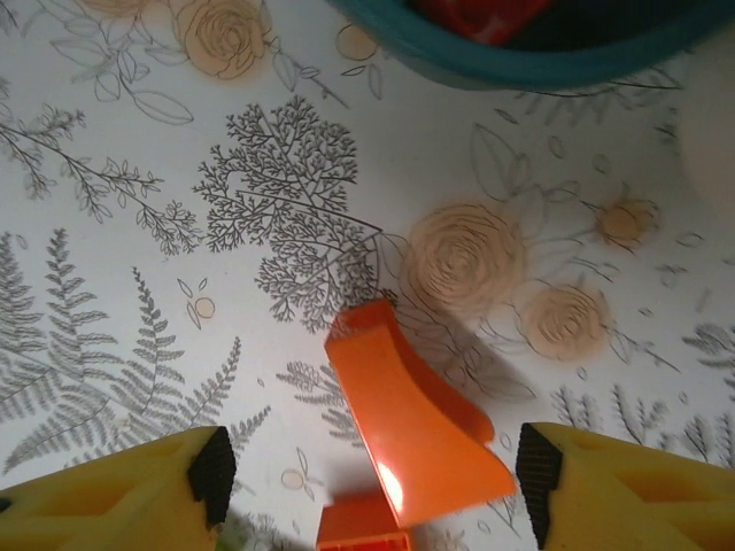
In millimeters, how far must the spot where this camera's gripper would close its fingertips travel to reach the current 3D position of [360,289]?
69

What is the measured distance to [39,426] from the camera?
0.558ft

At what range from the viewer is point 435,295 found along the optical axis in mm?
154

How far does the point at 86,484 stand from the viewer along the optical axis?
2.70 inches

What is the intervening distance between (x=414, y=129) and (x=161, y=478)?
118mm

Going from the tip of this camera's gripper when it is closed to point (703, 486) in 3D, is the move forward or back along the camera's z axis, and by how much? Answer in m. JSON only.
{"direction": "back", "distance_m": 0.029}

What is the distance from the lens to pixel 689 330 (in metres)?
0.15

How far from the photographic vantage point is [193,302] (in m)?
0.16

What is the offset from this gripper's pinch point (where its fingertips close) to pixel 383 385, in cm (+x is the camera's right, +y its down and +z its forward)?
(0.2, -0.4, 3.4)

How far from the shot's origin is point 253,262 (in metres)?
0.15

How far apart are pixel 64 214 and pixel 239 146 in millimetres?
67

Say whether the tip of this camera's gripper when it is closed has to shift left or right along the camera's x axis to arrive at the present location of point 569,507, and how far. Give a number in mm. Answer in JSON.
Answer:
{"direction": "right", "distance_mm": 31}

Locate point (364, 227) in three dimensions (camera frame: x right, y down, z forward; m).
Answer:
(-0.002, -0.016, 0.150)

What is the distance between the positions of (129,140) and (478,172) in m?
0.12

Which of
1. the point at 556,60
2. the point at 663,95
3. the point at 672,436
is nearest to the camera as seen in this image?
the point at 556,60

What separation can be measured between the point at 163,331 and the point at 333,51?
11.2 cm

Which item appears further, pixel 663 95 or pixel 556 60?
pixel 663 95

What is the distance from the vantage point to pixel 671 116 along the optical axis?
0.14 metres

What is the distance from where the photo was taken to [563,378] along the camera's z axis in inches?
6.22

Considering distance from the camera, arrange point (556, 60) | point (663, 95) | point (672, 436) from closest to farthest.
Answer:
point (556, 60) < point (663, 95) < point (672, 436)

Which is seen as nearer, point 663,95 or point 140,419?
point 663,95

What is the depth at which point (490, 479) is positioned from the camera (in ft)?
0.43

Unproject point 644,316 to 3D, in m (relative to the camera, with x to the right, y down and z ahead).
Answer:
(0.094, 0.014, 0.152)

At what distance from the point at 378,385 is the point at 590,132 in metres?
0.10

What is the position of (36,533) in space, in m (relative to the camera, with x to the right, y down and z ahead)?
(-0.042, 0.033, 0.056)

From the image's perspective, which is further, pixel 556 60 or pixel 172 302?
pixel 172 302

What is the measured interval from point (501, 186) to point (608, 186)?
35 mm
